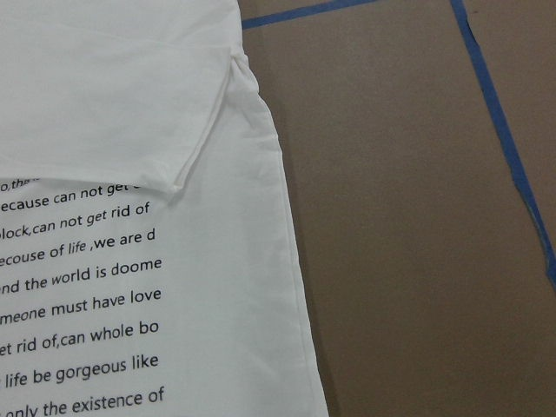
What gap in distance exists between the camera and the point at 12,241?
0.317 m

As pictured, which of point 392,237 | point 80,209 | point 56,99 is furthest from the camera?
point 56,99

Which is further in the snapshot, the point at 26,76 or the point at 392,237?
the point at 26,76

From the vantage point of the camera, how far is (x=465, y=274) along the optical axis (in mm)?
272

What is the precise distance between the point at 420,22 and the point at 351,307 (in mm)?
243

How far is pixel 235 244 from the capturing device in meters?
0.295

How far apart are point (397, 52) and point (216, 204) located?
19.4cm

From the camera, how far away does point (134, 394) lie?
26.8 centimetres

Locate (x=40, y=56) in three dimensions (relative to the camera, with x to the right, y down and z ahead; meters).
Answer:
(-0.225, -0.142, 0.377)

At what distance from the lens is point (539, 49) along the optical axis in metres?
0.317

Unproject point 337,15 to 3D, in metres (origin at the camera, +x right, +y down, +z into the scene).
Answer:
(0.051, -0.168, 0.352)

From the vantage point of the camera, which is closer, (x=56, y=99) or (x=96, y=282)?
(x=96, y=282)

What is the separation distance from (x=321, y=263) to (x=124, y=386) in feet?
0.518

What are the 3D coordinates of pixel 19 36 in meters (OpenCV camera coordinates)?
(-0.253, -0.166, 0.390)

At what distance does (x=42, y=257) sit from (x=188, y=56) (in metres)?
0.204

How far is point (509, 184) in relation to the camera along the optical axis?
11.29 inches

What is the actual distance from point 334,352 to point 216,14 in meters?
0.299

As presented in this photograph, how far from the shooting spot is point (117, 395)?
26.9 cm

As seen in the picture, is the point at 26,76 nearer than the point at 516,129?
No

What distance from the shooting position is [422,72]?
12.74 inches

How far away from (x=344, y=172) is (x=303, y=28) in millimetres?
142

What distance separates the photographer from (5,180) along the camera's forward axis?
0.337 meters

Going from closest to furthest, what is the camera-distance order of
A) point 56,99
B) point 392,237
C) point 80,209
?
1. point 392,237
2. point 80,209
3. point 56,99
